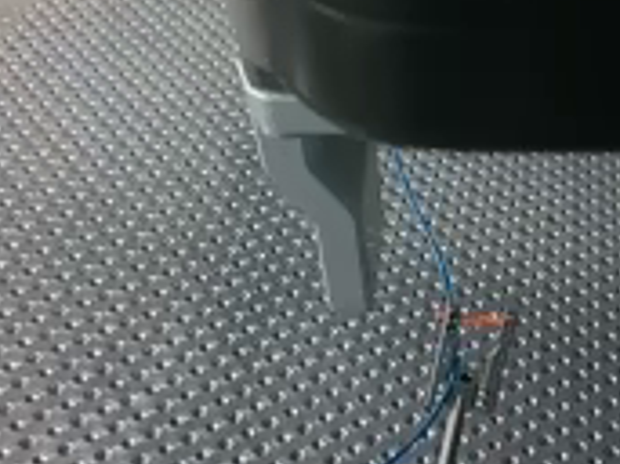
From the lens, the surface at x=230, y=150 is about 0.845 meters away.
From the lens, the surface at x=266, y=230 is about 0.774 meters away.
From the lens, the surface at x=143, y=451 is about 0.620 meters away.
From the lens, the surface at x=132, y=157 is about 0.828 meters away.
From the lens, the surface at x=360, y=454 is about 0.623 meters away.
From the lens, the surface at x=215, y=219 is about 0.780 meters away.
